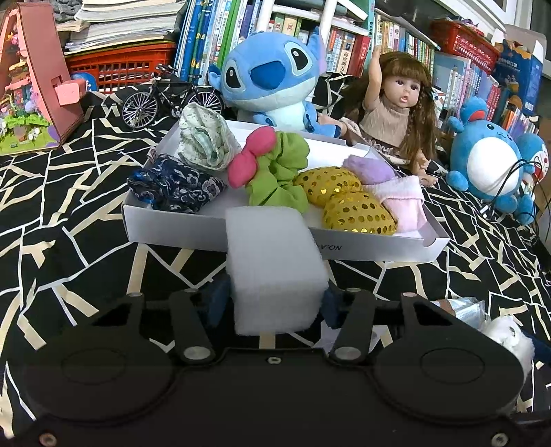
the spot at (256,20) distance to camera (mm): 366
the spot at (136,387) observed depth (mm): 41
lens-to-spot at (353,175) distance (mm): 273
the spot at (73,257)-to-spot at (186,149) depth gap (mm): 101
